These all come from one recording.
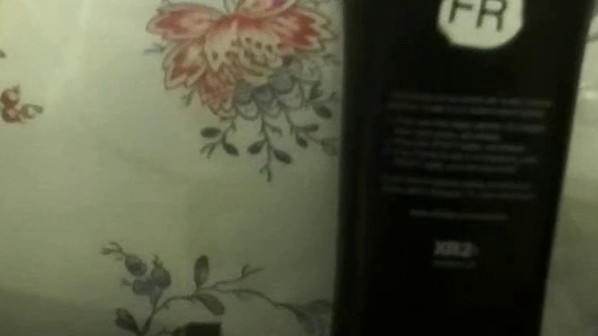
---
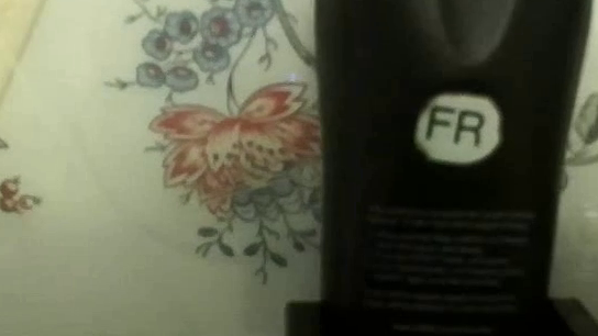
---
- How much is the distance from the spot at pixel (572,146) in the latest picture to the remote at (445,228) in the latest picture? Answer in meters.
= 0.043
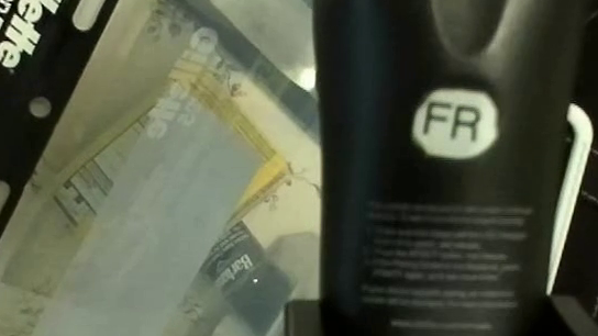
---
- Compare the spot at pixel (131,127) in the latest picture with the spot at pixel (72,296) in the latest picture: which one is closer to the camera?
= spot at pixel (72,296) in the latest picture
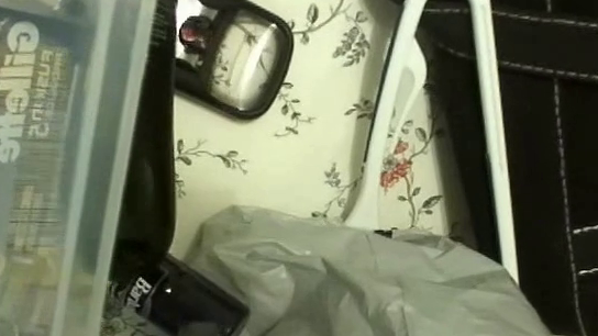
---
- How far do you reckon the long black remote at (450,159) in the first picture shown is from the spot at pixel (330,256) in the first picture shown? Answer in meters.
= 0.047
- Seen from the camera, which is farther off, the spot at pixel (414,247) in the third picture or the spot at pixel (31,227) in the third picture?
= spot at pixel (31,227) in the third picture
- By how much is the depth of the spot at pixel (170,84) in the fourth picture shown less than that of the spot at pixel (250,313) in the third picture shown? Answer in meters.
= 0.095
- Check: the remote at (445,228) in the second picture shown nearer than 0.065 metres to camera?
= Nope.
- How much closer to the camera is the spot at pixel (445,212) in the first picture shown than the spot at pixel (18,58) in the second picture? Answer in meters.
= 0.025
